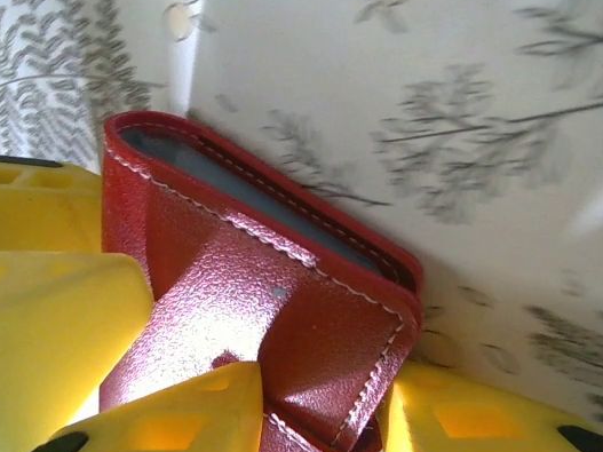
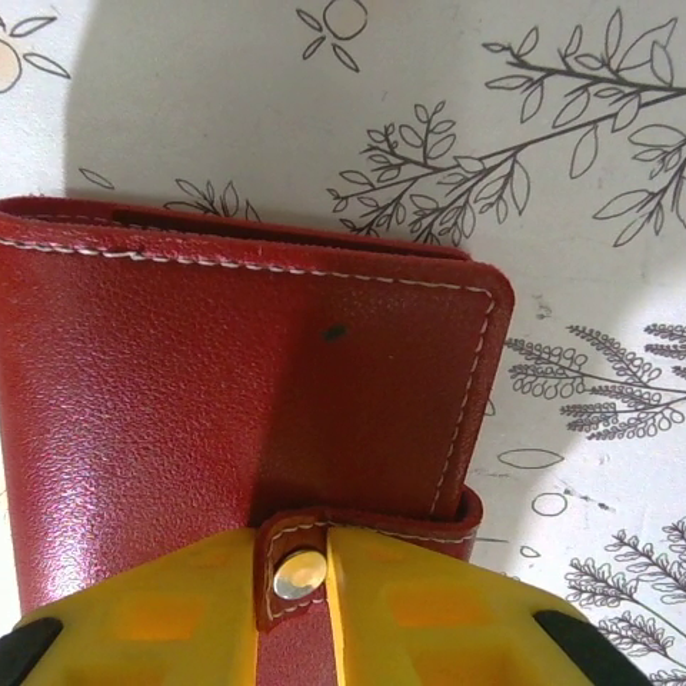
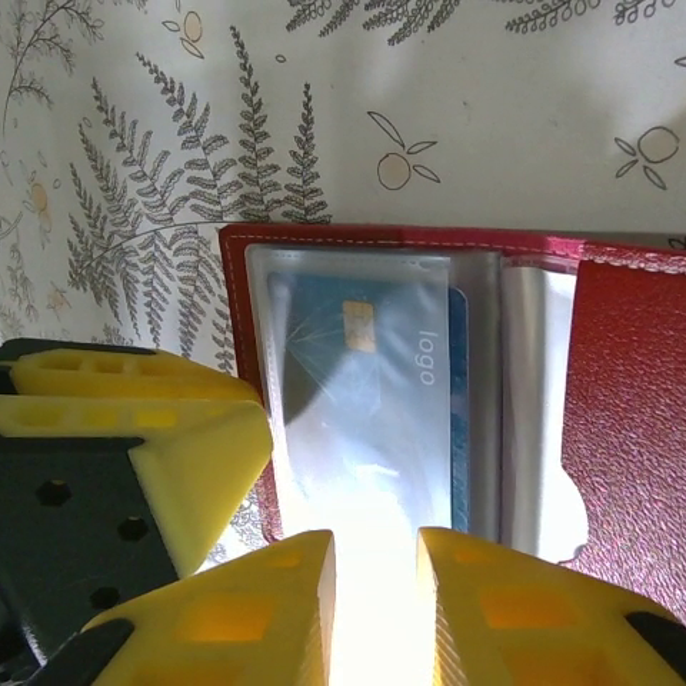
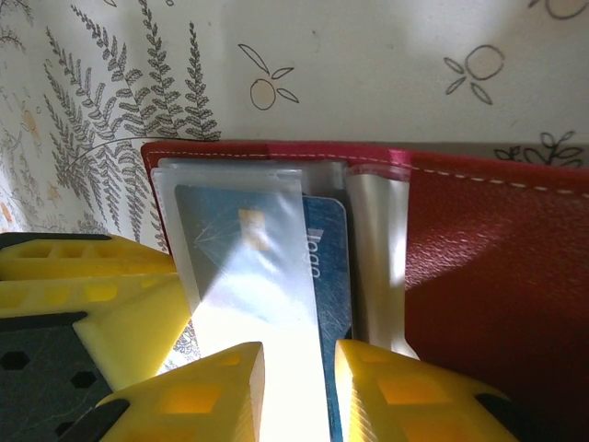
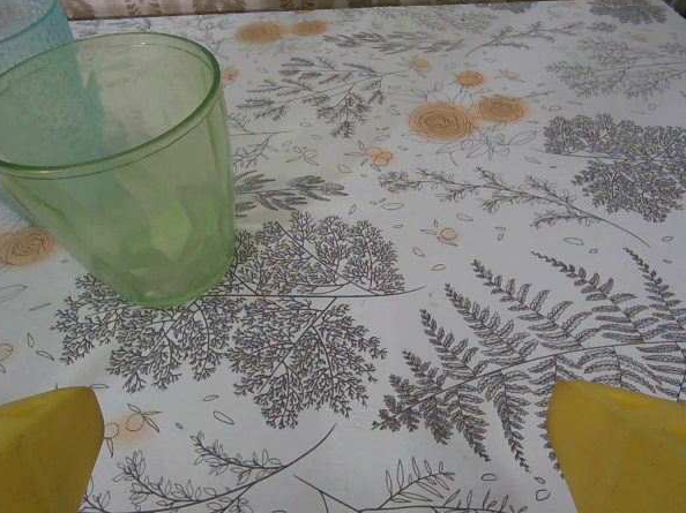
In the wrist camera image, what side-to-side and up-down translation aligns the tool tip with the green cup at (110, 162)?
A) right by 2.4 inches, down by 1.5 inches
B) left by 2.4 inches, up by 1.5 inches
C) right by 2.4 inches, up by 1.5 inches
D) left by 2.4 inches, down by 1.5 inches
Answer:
B
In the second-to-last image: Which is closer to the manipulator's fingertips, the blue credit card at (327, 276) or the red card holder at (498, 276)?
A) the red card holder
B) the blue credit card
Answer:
B
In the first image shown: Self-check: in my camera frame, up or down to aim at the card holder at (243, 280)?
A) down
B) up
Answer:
B
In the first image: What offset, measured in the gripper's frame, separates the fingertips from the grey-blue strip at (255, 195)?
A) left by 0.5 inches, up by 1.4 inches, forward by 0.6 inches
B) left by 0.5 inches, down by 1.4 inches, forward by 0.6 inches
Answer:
A
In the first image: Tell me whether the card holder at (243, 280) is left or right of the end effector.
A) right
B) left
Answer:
B
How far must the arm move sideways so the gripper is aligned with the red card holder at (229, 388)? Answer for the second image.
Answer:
Left by 0.4 inches
